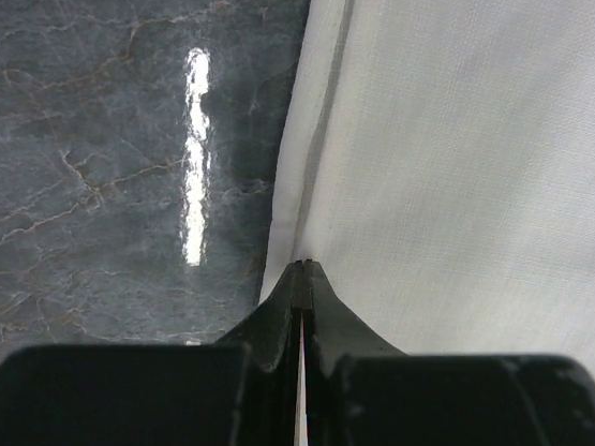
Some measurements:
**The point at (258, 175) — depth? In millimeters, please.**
The depth is 146 millimeters.

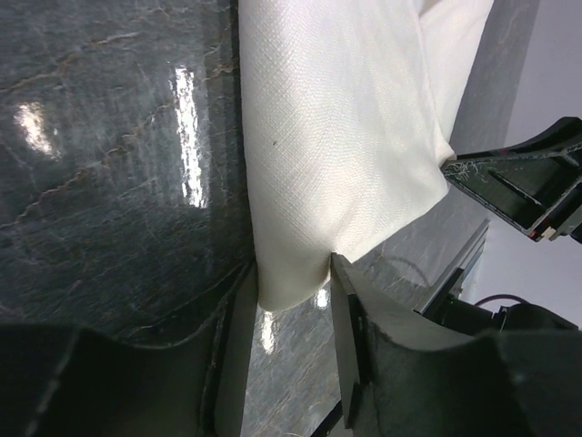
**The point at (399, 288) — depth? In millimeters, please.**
The depth is 335 millimeters.

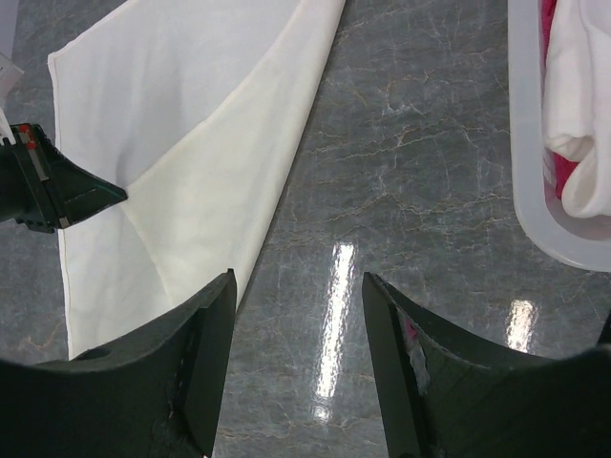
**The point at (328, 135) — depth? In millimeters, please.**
The depth is 352 millimeters.

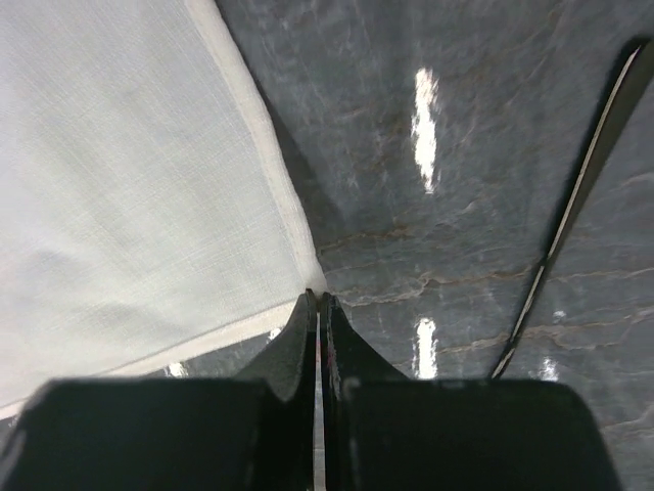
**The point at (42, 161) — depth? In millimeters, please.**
The depth is 159 millimeters.

